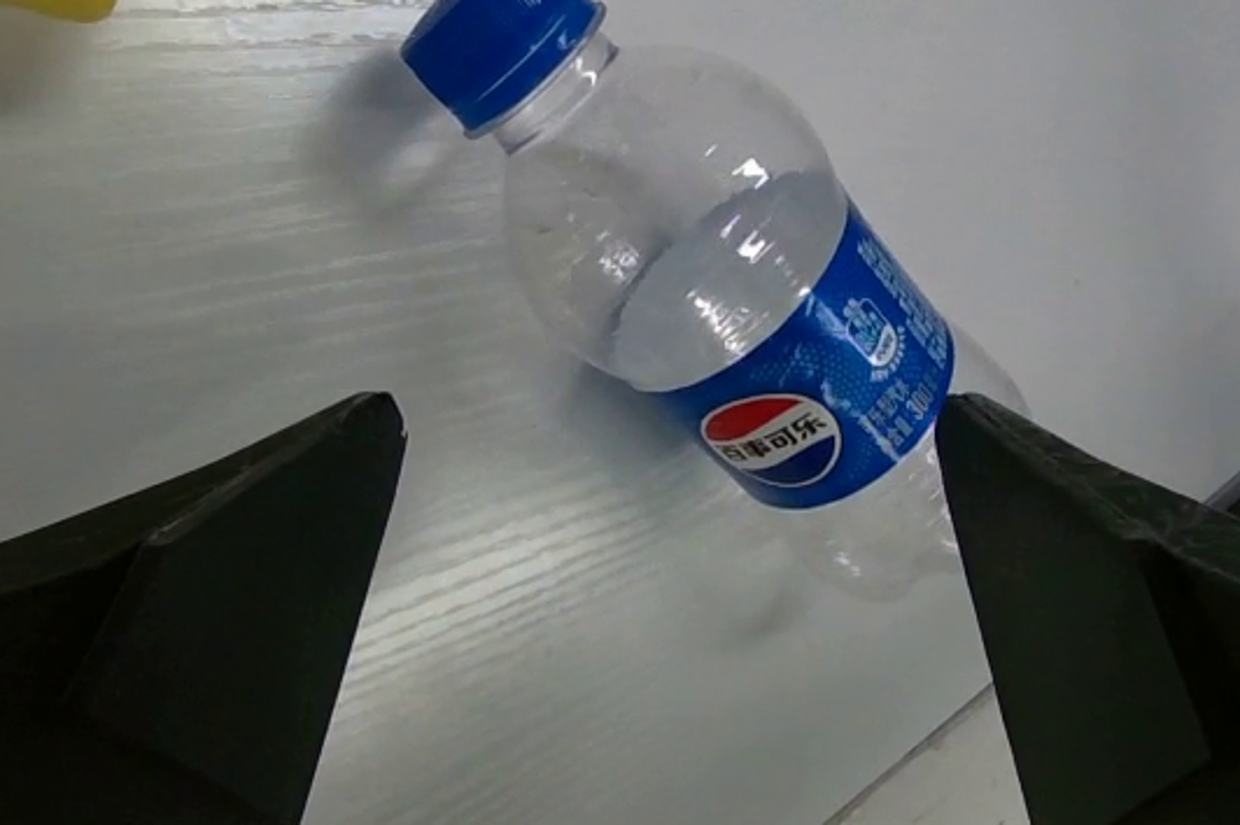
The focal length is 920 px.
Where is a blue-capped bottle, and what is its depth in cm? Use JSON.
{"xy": [691, 245], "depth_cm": 15.3}
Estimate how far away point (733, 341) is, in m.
0.153
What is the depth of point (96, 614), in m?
0.077
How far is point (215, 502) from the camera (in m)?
0.097
